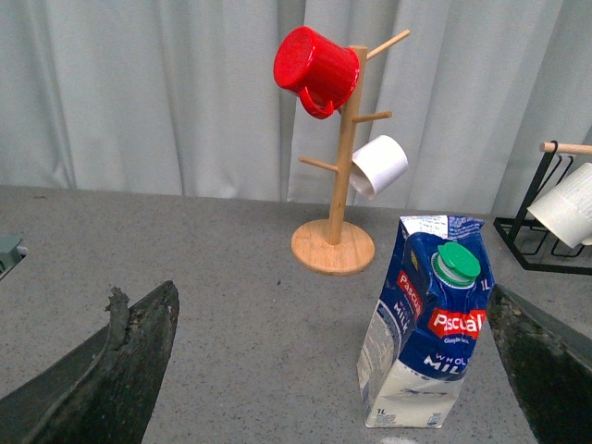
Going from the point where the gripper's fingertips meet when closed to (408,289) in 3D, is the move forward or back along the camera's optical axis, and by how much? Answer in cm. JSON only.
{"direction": "forward", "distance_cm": 19.9}

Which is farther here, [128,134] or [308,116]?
[128,134]

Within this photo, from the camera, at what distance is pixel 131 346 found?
0.245 feet

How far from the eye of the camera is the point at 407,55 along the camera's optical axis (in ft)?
1.781

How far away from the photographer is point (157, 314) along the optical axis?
8.4cm

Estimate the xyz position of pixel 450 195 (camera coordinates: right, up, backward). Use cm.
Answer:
(29.0, 6.0, -69.1)

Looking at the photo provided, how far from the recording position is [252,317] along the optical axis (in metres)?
0.459

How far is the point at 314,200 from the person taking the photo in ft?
2.286

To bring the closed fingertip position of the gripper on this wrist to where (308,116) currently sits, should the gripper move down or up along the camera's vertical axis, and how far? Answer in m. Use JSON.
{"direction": "up", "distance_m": 0.197}

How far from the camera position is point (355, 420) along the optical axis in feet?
1.173

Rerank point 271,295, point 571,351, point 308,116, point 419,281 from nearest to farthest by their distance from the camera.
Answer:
point 571,351
point 419,281
point 271,295
point 308,116

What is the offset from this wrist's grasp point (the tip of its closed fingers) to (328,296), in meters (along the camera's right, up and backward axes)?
(0.035, -0.074, -0.396)

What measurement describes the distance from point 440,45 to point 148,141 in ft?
1.631

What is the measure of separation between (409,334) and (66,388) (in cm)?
25.5

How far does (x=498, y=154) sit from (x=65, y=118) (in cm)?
74.9

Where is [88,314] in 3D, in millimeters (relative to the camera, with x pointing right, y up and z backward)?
(-253, -105, -449)

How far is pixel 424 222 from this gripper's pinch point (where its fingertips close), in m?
0.201

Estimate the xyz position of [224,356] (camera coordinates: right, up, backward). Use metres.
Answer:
(-0.079, -0.143, -0.410)

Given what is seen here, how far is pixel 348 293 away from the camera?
505 millimetres

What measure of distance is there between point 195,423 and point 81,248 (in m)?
0.344

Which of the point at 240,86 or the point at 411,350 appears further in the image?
the point at 240,86

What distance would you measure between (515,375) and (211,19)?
0.591m

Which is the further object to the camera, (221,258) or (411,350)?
(221,258)

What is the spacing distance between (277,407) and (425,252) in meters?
0.220

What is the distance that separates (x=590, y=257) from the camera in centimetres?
60.1

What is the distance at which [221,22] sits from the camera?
0.539 metres

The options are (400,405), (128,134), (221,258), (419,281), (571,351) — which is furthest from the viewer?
(128,134)
